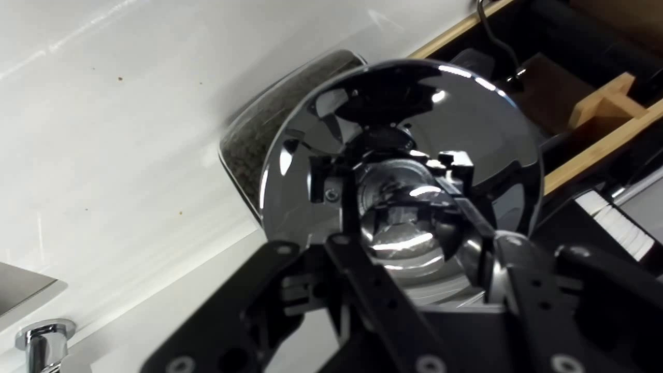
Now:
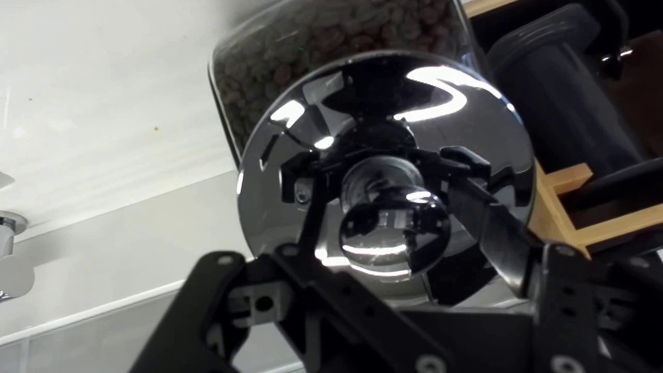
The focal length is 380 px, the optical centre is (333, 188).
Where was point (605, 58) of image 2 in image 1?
[508, 79]
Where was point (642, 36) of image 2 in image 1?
[529, 58]
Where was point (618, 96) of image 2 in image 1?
[528, 103]
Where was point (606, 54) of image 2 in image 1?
[508, 76]
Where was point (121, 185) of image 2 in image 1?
[155, 271]
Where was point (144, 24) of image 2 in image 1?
[168, 134]
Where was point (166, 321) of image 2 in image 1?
on the gripper
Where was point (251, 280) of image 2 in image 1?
on the gripper
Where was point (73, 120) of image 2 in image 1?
[117, 220]
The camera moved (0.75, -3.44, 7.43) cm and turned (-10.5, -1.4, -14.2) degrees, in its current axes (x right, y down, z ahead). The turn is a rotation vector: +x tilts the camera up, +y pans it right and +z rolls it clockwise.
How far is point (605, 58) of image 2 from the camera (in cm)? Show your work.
Same point in image 1: (508, 79)
Lens distortion: small
Corrected for the turn = (508, 79) rotated by (10.5, 1.4, 14.2) degrees = (563, 50)
Shift in x = 563 - 605 = -42 px
Pixels from centre = 563 - 333 = 230 px
Depth = (focal length · move right - pixels from centre · move ahead) / shift = (380 · 0.75 - 230 · 7.43) / (-42) = (285 - 1708.9) / (-42) = -1423.9 / (-42) = 33.9 cm
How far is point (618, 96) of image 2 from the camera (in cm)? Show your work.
Same point in image 1: (528, 103)
Lens distortion: small
Corrected for the turn = (528, 103) rotated by (10.5, 1.4, 14.2) degrees = (574, 81)
Shift in x = 574 - 618 = -44 px
Pixels from centre = 574 - 333 = 241 px
Depth = (focal length · move right - pixels from centre · move ahead) / shift = (380 · 0.75 - 241 · 7.43) / (-44) = (285 - 1790.63) / (-44) = -1505.63 / (-44) = 34.2 cm
